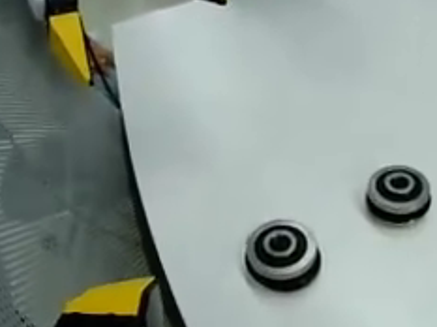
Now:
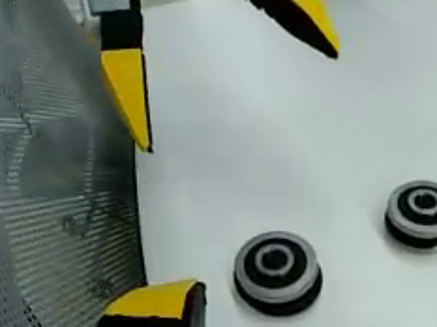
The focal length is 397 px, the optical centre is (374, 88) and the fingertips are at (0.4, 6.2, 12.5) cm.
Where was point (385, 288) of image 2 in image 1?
[373, 260]
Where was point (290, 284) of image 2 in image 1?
[295, 263]
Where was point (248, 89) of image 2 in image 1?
[220, 94]
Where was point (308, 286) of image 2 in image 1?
[310, 264]
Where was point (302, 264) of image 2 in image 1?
[304, 245]
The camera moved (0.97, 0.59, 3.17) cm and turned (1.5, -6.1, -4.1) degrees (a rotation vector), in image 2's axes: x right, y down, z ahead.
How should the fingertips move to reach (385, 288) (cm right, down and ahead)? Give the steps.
Match in image 1: (373, 260)
Lens distortion: too large to triangulate
Depth ≈ 18.5 cm
Right of the camera ≈ 0.5 cm
Down from the camera ≈ 10.2 cm
Offset = (right, down, depth) - fingertips = (0.5, 10.2, 18.5) - (0.4, 6.2, 12.5) = (0.1, 4.0, 6.0) cm
Between the fingers? no
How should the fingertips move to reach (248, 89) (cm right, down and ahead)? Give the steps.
Match in image 1: (220, 94)
Lens distortion: too large to triangulate
Depth ≈ 34.9 cm
Right of the camera ≈ -11.5 cm
Down from the camera ≈ 0.0 cm
Offset = (right, down, depth) - fingertips = (-11.5, 0.0, 34.9) - (0.4, 6.2, 12.5) = (-11.9, -6.2, 22.4) cm
Between the fingers? no
